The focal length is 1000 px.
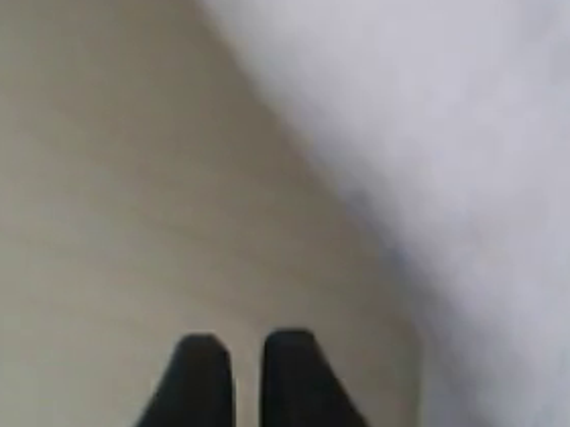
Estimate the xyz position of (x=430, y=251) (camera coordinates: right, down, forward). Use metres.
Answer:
(0.018, 0.005, 0.125)

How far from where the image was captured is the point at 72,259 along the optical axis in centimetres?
14.9

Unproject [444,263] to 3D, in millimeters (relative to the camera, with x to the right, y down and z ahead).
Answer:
(20, 6, 125)

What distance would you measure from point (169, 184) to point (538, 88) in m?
0.054

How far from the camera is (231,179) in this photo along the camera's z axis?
0.465 ft

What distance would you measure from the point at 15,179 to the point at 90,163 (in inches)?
0.46

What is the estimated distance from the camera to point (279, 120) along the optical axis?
0.137 meters

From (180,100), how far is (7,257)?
0.124 ft

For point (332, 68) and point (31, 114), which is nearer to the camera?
point (332, 68)

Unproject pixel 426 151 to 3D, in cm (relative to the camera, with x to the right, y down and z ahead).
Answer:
(1.6, -0.7, 11.7)

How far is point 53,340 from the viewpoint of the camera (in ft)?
0.515

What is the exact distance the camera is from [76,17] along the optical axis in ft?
0.426

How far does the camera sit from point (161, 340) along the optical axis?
157 millimetres

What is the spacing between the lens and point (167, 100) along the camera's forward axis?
136mm

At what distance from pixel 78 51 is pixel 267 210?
0.035 meters

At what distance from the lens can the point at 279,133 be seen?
0.138 m

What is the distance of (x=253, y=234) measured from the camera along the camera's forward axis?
146 mm

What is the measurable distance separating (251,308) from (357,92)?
50mm
